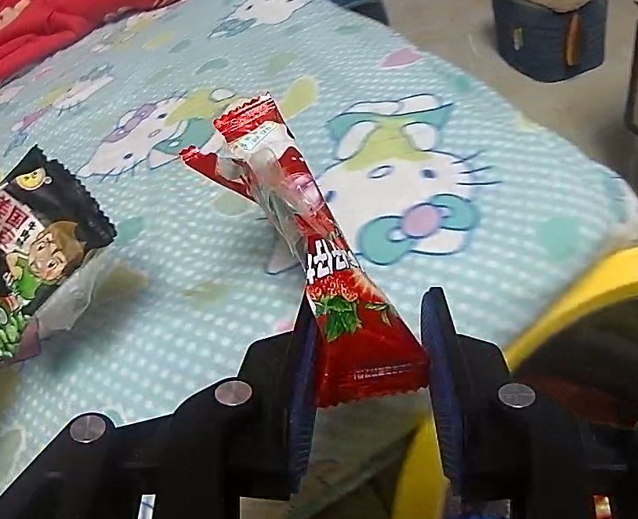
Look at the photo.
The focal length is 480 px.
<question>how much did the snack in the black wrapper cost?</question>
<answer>Can't tell from the photo.</answer>
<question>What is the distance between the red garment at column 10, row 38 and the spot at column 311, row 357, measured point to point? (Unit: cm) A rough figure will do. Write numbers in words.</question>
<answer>Sixty-seven centimetres.</answer>
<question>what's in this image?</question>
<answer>A black two-jaw gripper is at a torn red strawberry wrapper over a table with a light blue cartoon cat tablecloth, with a black snack wrapper to the left and something yellow and round at the lower right.</answer>
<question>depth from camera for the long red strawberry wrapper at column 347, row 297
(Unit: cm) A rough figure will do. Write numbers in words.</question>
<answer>Eleven centimetres.</answer>
